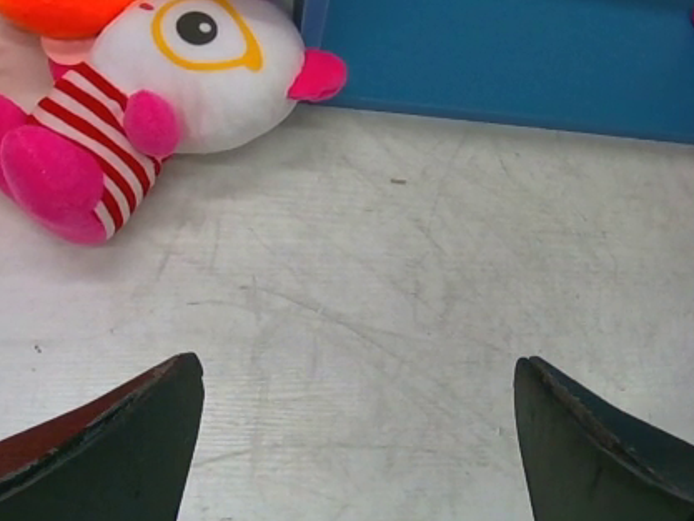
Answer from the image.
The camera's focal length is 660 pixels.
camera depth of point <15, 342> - 35.3 cm.
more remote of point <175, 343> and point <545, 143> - Point <545, 143>.
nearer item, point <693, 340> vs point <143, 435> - Point <143, 435>.
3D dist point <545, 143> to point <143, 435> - 40.3 cm.
